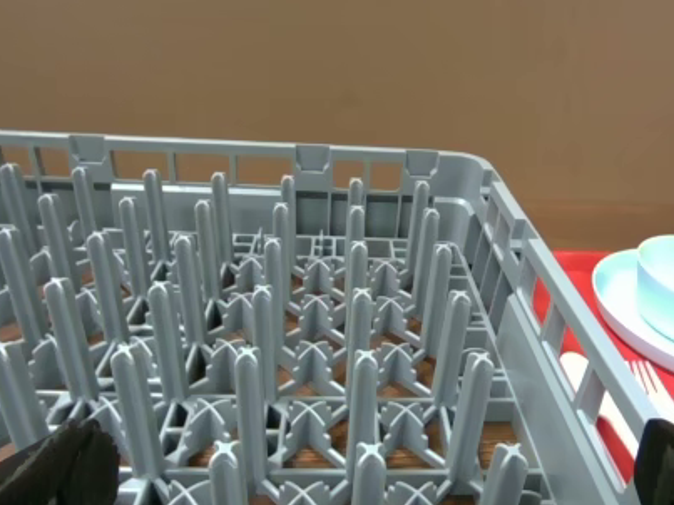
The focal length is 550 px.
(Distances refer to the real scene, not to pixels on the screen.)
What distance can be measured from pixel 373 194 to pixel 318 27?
19.2cm

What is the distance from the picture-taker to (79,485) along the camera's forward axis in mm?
88

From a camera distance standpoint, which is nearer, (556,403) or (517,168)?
(556,403)

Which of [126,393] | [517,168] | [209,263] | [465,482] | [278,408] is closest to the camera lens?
[126,393]

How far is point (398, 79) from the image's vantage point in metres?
0.573

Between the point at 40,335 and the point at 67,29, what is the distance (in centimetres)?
33.6

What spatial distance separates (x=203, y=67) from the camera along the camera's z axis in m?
0.569

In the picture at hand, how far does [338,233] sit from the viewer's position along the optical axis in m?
0.510

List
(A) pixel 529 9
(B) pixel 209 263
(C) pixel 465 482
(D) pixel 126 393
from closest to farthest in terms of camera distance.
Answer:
(D) pixel 126 393 → (C) pixel 465 482 → (B) pixel 209 263 → (A) pixel 529 9

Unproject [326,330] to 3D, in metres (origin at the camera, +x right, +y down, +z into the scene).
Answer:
(-0.006, 0.055, 0.389)

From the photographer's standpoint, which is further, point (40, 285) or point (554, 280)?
point (40, 285)

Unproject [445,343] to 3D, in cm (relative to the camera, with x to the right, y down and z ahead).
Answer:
(6.1, 5.1, 30.0)

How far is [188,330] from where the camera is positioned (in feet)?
1.226

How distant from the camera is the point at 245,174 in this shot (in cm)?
50.4

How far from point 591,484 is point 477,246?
9.38 inches

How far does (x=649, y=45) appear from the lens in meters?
0.551

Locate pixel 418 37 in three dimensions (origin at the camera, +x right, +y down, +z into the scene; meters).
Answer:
(0.085, -0.220, 0.552)

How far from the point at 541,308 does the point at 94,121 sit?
0.499 meters

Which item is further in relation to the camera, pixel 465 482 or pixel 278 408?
pixel 278 408

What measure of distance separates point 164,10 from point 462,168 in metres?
0.330

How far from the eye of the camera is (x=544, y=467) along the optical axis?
275mm

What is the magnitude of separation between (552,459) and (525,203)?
1.334 ft

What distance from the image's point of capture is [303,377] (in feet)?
1.126
